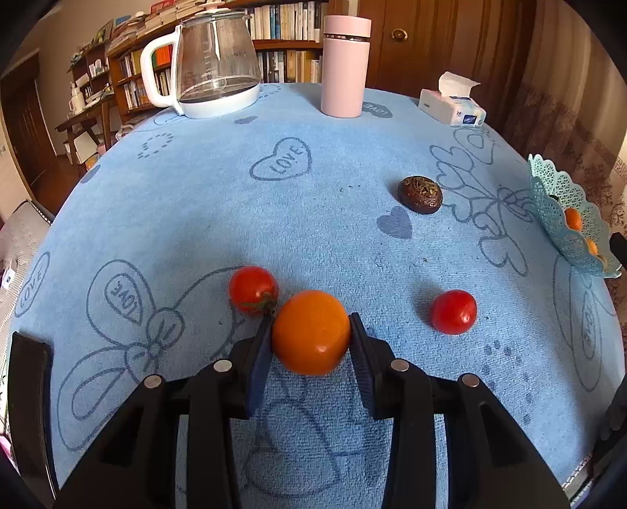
Measured in 3D, the distance from the spot at pixel column 508, row 257 to the spot at pixel column 225, row 236 is 24.1 cm.
Between the spot at pixel column 233, row 159 and the spot at pixel column 151, row 96, the greater distance from the camera belongs to the spot at pixel column 151, row 96.
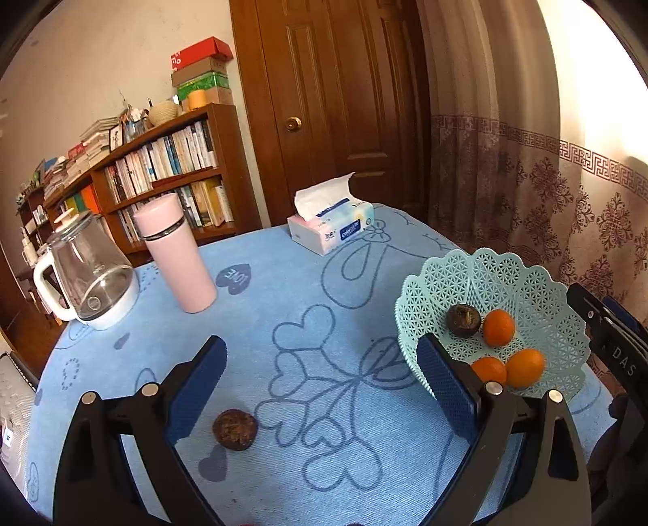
Measured in 3D, the distance from the spot at pixel column 157, row 379 to the spot at pixel column 212, row 194 is 89.7 cm.
Between the spot at pixel column 397, row 266 and the spot at pixel column 272, row 67, the greater distance from the camera belongs to the spot at pixel column 272, row 67.
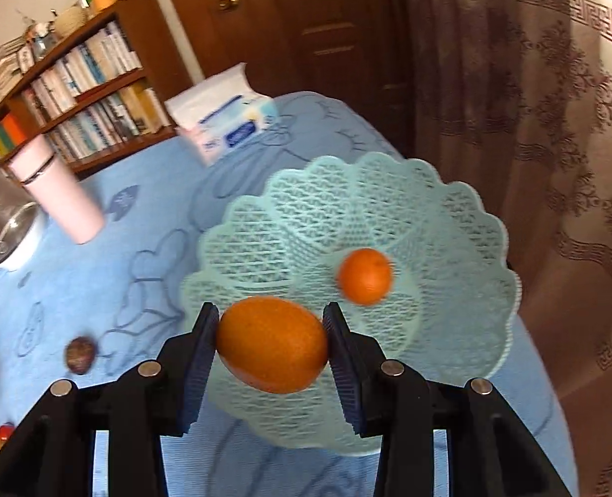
Measured in 3D, the distance from the spot at pixel column 471, row 183 to the spot at pixel column 297, row 60 is 71.8 cm.
Between the spot at pixel column 113, row 176 and the spot at pixel column 188, row 55, the greater distance from the camera belongs to the spot at pixel column 188, row 55.
